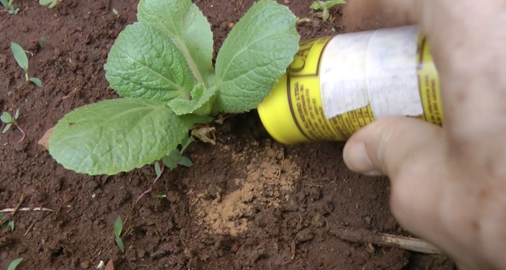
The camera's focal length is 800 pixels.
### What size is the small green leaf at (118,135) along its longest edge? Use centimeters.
approximately 6.9 cm

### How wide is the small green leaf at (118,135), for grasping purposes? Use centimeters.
approximately 3.1 cm

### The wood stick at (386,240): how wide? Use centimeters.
approximately 0.5 cm

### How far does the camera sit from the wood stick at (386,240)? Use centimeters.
approximately 36.0 cm

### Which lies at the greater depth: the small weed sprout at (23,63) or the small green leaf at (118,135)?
the small weed sprout

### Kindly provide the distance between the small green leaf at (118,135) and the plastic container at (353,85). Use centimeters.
approximately 10.3 cm

